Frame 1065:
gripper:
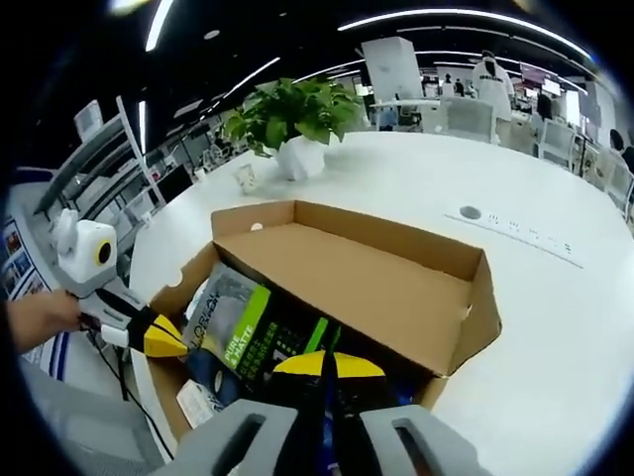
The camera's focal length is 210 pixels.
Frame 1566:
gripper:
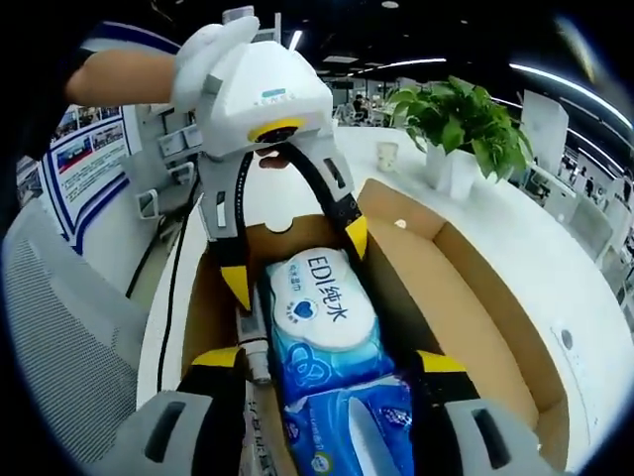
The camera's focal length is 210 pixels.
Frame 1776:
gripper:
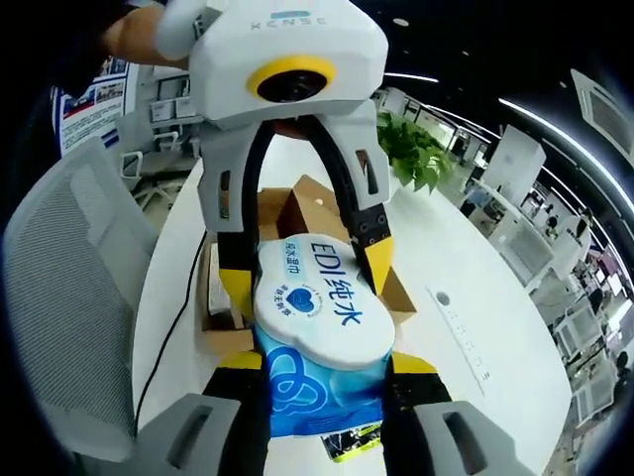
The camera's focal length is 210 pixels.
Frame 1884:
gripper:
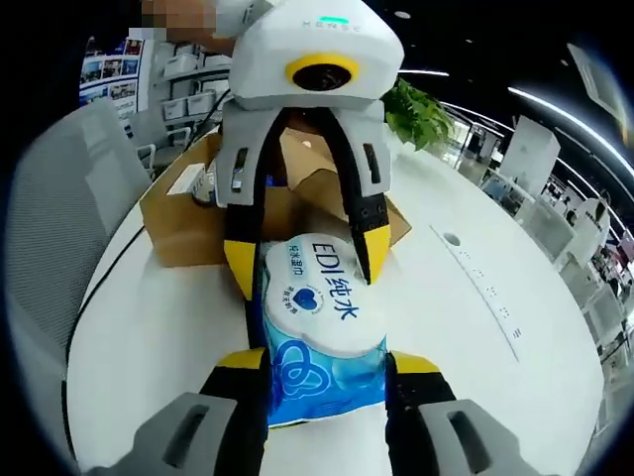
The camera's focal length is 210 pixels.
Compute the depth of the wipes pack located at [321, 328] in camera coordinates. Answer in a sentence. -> The distance between the lens and the wipes pack located at [321, 328] is 109 mm.
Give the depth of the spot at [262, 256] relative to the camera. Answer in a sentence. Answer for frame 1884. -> The estimated depth of the spot at [262, 256] from the camera is 153 mm.
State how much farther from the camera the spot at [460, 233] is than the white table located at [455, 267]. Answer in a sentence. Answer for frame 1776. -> With the white table located at [455, 267] set to zero depth, the spot at [460, 233] sits at 197 mm.
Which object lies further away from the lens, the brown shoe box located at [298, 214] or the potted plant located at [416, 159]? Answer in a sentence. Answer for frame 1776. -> Ranking the brown shoe box located at [298, 214] and the potted plant located at [416, 159] by depth, the farther comes out as the potted plant.
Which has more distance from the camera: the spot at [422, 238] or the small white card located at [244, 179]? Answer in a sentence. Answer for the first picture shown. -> Of the pair the small white card located at [244, 179] and the spot at [422, 238], the one farther out is the small white card located at [244, 179].
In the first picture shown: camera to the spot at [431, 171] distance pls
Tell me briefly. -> The spot at [431, 171] sits 436 mm from the camera.
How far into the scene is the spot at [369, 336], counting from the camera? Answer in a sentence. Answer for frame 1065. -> The range from the camera to the spot at [369, 336] is 114 mm.
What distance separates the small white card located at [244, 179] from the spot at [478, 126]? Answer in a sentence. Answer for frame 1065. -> Measured point to point, the small white card located at [244, 179] and the spot at [478, 126] are 1647 mm apart.
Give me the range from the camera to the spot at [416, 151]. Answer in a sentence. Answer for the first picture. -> Along the camera's viewing axis, the spot at [416, 151] is 562 mm out.
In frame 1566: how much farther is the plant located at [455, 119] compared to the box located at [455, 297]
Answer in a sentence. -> Relative to the camera, the plant located at [455, 119] is deeper than the box located at [455, 297] by 126 mm.
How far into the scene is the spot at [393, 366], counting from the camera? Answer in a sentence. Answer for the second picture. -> The camera sees the spot at [393, 366] at a depth of 137 mm.
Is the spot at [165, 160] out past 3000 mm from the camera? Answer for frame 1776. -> nope
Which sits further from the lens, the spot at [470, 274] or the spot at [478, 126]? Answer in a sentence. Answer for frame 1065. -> Out of the spot at [478, 126] and the spot at [470, 274], the one further from the camera is the spot at [478, 126].
